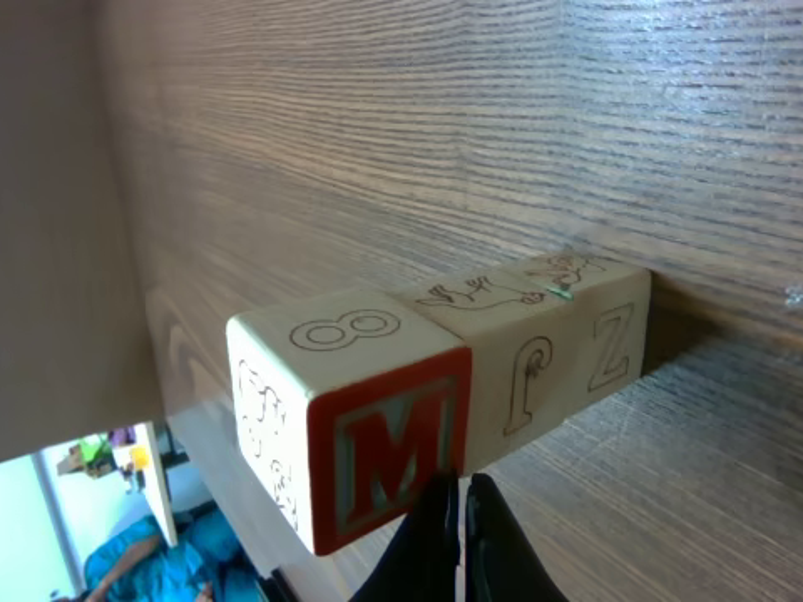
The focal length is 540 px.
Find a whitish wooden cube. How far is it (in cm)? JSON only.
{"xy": [350, 368], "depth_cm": 7.9}
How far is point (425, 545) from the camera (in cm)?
6.6
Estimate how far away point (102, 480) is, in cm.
201.4
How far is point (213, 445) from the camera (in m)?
0.55
